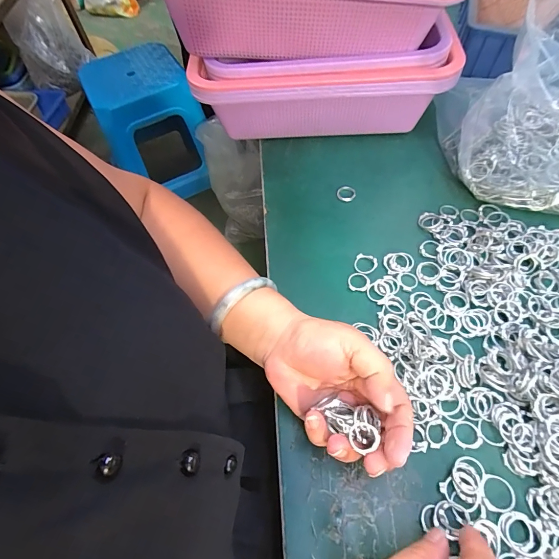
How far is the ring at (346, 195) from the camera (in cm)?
40.4
